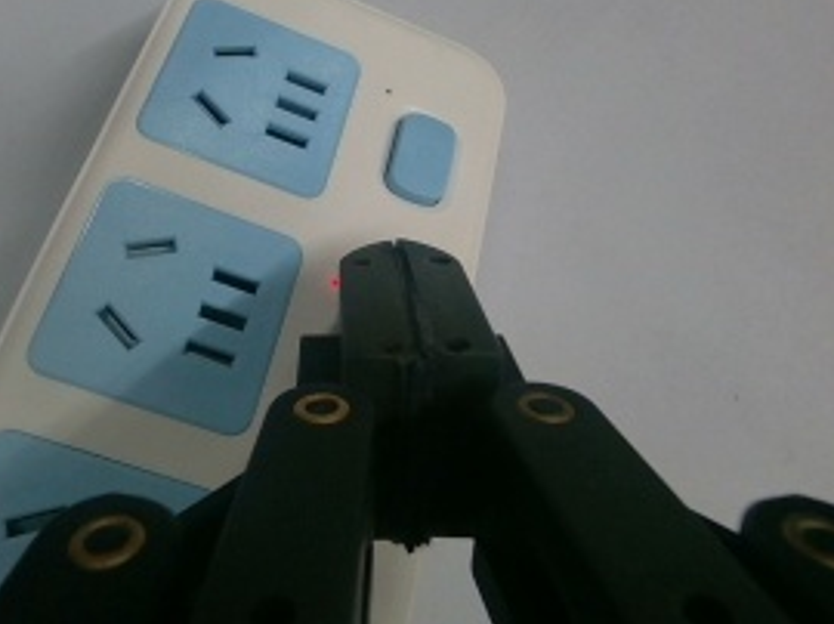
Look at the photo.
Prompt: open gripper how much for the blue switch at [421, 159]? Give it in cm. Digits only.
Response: 1.2

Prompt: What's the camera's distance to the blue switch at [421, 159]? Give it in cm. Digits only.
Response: 12.6

